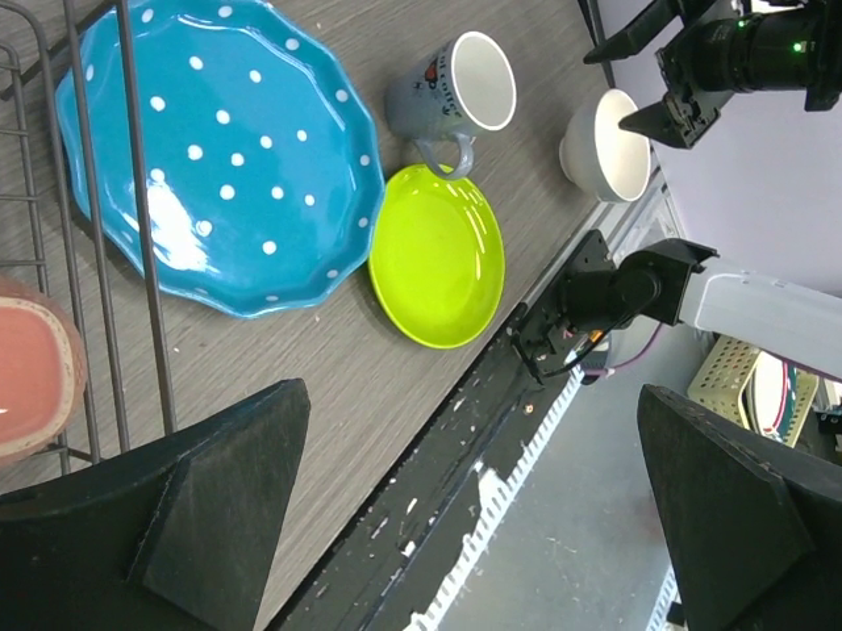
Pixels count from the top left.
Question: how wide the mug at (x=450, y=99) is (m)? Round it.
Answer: I'd estimate 0.09 metres.

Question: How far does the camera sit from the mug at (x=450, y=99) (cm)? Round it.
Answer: 39 centimetres or so.

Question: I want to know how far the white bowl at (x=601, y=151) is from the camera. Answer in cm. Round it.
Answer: Maybe 59 centimetres.

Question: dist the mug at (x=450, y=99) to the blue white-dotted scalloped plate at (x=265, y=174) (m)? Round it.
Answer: 0.13 metres or so.

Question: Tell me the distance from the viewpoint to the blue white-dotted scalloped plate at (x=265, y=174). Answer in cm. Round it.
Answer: The camera is 37 centimetres from the blue white-dotted scalloped plate at (x=265, y=174).

